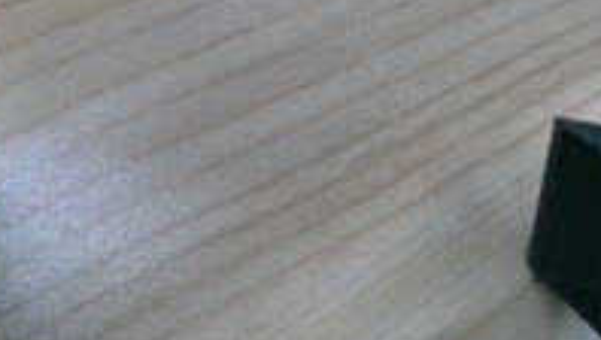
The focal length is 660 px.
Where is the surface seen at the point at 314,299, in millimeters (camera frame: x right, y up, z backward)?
(1, -18, -98)

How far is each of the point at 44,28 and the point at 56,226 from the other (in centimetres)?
3.6

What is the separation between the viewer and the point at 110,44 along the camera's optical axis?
0.352ft

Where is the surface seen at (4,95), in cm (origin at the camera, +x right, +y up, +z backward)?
(-4.8, 1.2, -10.0)

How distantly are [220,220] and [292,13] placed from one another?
0.133ft

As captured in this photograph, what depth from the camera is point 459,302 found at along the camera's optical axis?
10.2cm

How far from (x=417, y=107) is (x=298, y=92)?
19 millimetres

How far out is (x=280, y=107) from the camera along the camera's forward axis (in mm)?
109

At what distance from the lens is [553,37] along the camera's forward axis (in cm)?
12.4

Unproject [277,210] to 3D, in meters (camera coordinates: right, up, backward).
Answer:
(-0.004, -0.006, -0.102)

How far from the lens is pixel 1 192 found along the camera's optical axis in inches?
3.70

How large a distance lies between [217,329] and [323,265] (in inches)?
0.71

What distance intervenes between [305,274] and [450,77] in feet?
0.142

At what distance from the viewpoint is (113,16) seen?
0.110 m

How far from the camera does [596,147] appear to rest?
0.271 ft

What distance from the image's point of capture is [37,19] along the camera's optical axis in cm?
10.7

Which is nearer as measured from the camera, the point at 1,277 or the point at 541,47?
the point at 1,277

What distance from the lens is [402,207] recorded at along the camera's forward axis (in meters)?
0.106

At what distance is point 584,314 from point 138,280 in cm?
5.7
